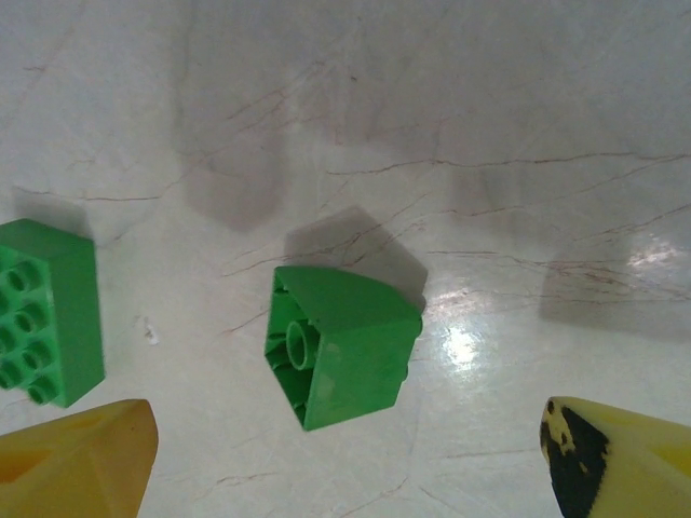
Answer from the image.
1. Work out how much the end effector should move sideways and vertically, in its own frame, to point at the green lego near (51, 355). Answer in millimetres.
The gripper should go 104 mm to the left and 23 mm down.
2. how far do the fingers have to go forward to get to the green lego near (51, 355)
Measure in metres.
That'd be 0.050 m.
